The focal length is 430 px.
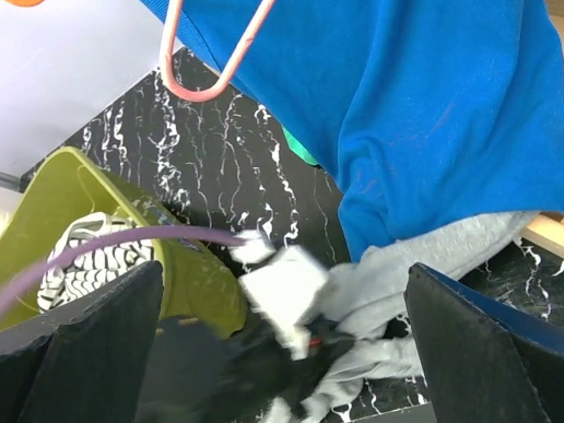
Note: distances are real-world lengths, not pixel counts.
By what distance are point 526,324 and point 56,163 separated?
2.237ft

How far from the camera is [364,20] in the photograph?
350 mm

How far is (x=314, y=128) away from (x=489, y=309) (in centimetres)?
35.6

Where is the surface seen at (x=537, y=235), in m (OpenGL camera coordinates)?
(0.220, -0.021, -0.364)

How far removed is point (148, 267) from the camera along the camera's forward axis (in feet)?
0.455

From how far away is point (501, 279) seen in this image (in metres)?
0.407

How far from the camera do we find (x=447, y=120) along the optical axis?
1.167ft

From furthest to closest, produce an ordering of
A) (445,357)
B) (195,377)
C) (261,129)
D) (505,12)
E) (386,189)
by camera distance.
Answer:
1. (261,129)
2. (386,189)
3. (505,12)
4. (195,377)
5. (445,357)

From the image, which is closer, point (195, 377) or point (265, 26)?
point (195, 377)

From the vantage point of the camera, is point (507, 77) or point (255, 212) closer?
point (507, 77)

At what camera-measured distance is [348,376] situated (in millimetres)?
417

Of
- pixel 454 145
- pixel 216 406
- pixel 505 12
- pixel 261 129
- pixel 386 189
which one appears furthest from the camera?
pixel 261 129

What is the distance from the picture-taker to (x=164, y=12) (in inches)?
12.84

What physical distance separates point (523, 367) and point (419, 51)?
32.2 cm

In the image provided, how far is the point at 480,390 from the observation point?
9.2cm

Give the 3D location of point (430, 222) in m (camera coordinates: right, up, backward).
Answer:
(0.129, -0.010, -0.371)

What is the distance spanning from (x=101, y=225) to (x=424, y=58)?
18.50 inches

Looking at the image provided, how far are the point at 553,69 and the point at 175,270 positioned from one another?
1.255ft

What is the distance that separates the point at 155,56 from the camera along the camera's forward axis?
0.850 m

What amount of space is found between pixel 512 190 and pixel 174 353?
0.276 metres

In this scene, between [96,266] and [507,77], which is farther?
[96,266]

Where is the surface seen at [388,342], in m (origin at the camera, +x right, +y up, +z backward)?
(0.103, -0.127, -0.412)

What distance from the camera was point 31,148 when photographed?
1000 mm
